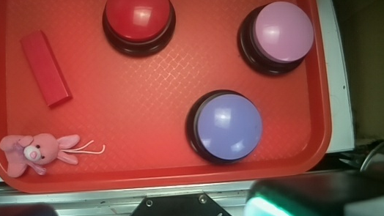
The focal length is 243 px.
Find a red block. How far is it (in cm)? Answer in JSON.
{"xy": [45, 69], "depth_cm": 27.9}
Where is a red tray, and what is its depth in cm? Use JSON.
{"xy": [155, 172], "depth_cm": 28.2}
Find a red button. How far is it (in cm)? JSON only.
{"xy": [139, 16], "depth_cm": 26.2}
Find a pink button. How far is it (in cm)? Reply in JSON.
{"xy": [279, 35], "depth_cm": 26.6}
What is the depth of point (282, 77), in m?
0.298
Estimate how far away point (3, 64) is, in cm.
28.4
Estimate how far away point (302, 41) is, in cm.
26.7
